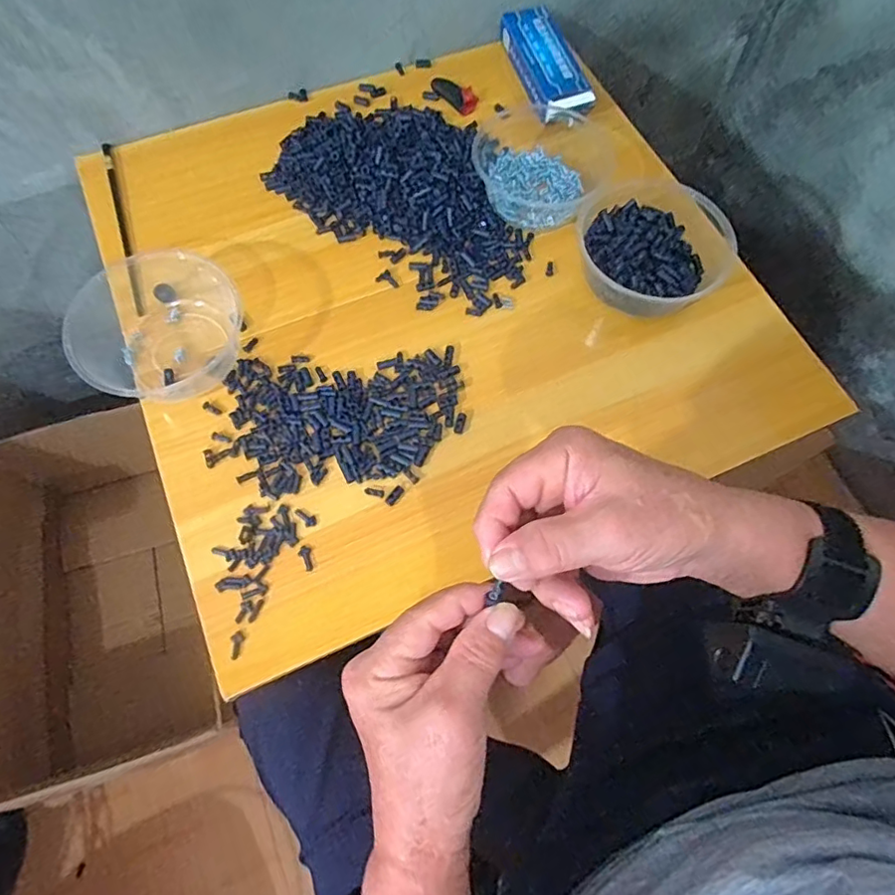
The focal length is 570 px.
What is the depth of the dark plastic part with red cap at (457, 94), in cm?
65.6
